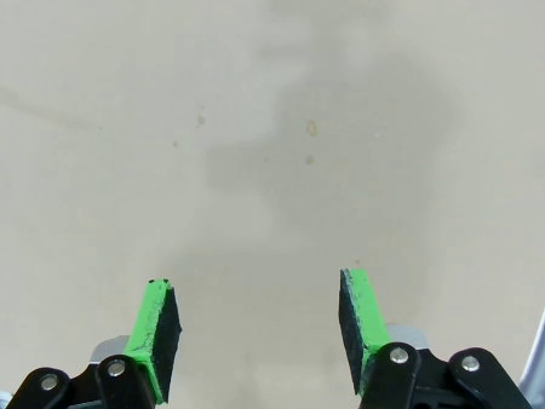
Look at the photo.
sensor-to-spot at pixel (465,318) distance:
35.6 cm.
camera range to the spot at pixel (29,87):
29.6 cm.
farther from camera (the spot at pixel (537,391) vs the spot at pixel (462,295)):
The spot at pixel (537,391).
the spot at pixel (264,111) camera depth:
30.0 cm.
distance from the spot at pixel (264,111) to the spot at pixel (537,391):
174.7 cm.
